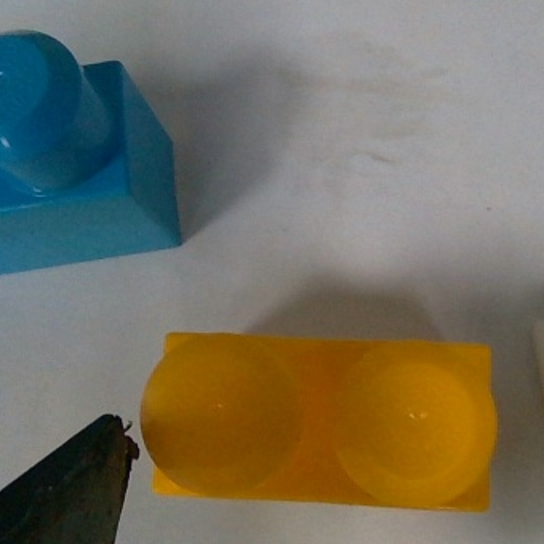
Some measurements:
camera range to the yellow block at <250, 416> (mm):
104
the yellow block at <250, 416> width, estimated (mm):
29
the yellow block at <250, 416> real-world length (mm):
58
